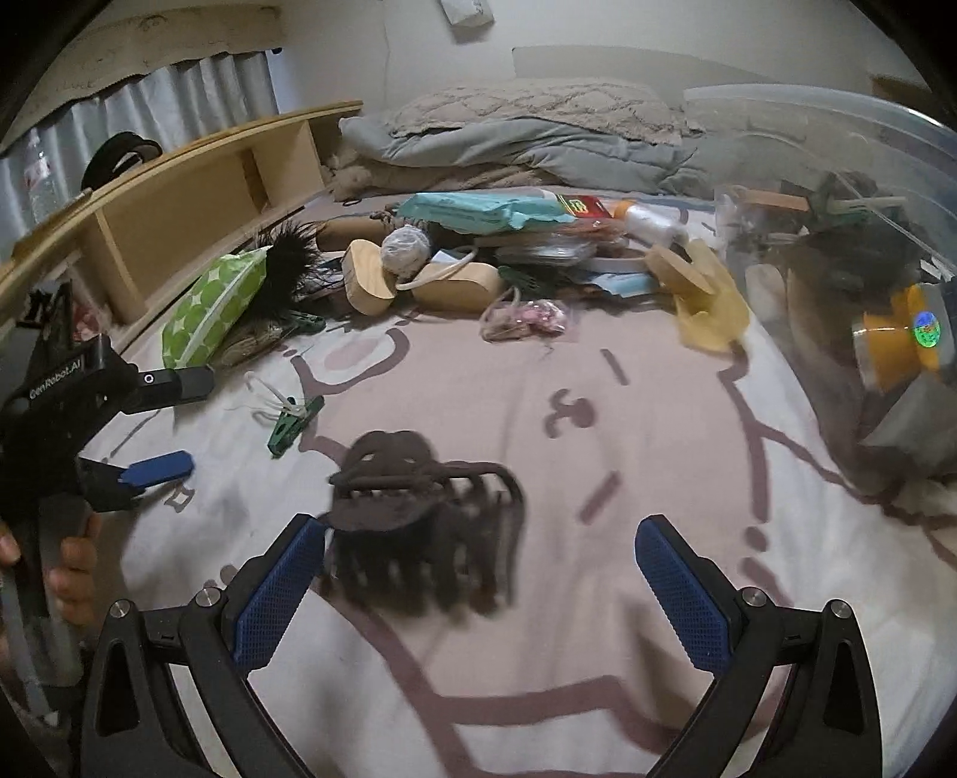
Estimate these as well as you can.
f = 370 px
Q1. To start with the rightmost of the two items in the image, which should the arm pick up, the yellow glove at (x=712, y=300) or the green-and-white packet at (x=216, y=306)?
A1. The yellow glove.

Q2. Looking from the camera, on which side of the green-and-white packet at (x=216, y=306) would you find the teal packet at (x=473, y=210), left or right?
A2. Right.

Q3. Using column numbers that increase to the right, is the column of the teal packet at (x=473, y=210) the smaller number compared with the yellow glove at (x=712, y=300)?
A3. Yes.

